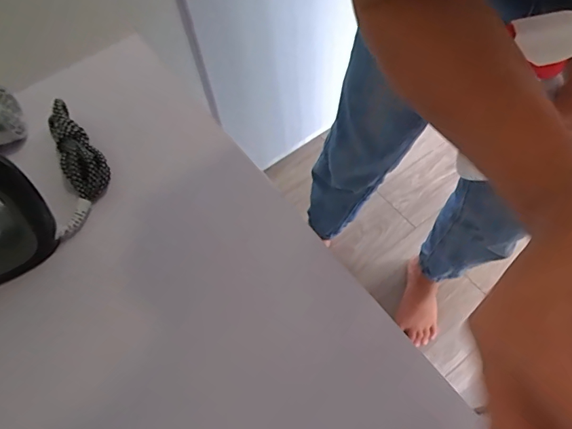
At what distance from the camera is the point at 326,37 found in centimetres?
90.7

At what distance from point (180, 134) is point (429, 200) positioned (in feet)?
2.495

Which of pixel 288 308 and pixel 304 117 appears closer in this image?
pixel 288 308

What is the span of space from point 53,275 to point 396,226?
0.858 meters

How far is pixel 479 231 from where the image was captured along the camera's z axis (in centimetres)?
73.2

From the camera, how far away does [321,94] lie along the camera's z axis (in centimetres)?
106.3

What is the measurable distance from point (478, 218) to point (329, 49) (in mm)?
503

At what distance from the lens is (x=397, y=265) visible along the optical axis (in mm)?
1047

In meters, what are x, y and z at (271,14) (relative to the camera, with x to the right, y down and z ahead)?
(-0.028, -0.378, 0.786)

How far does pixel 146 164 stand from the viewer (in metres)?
0.571

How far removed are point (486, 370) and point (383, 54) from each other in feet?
0.671

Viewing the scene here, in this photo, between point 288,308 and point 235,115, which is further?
point 235,115

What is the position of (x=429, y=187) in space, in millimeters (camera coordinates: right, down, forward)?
(402, -77, 1161)

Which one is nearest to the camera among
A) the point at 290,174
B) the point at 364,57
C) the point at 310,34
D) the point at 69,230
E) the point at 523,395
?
the point at 523,395

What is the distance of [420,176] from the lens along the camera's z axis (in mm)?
1191

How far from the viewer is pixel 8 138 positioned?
20.12 inches

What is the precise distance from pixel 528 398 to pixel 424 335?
2.840 ft

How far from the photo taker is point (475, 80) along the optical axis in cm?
26.3

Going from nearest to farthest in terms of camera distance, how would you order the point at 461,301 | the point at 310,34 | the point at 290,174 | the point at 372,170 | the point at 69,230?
the point at 69,230
the point at 372,170
the point at 310,34
the point at 461,301
the point at 290,174

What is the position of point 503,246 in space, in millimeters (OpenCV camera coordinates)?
(386, 57, 737)

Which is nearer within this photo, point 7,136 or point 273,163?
point 7,136

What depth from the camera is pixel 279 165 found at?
48.56 inches

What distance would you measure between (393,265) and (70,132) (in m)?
0.806
